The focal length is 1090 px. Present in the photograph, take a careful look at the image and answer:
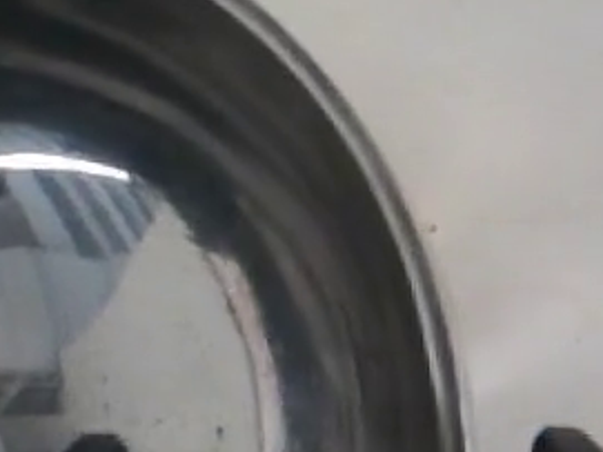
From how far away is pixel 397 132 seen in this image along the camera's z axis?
0.171 metres

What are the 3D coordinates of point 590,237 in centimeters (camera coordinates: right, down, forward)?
(4.3, 0.2, 16.1)

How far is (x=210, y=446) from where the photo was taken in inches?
6.07

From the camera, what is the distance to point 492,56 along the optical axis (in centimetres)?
16.9

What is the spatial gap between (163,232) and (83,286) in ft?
0.044

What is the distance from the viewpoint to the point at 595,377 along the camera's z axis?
159 mm

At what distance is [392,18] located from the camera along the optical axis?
0.569 feet

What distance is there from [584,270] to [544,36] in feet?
0.119

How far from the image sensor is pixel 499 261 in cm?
16.4

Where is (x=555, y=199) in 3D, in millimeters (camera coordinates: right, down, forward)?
(38, -4, 163)

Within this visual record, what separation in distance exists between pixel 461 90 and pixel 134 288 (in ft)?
0.192

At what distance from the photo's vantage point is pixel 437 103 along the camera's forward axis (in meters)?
0.170

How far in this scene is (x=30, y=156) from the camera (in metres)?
0.152

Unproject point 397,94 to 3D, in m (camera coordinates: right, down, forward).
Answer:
(0.015, -0.021, 0.171)

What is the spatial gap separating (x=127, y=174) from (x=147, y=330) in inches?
0.87

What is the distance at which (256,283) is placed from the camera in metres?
0.153
